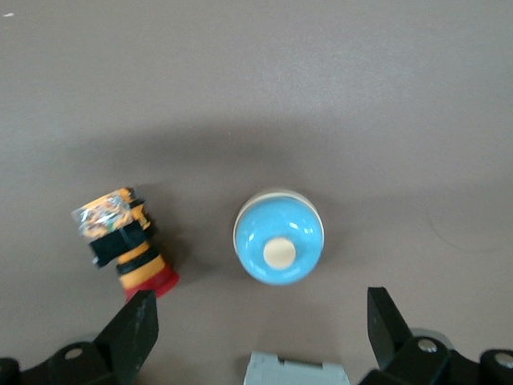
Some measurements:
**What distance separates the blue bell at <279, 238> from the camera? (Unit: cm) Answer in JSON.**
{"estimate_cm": 21.9}

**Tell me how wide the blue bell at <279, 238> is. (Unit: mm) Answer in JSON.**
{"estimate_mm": 57}

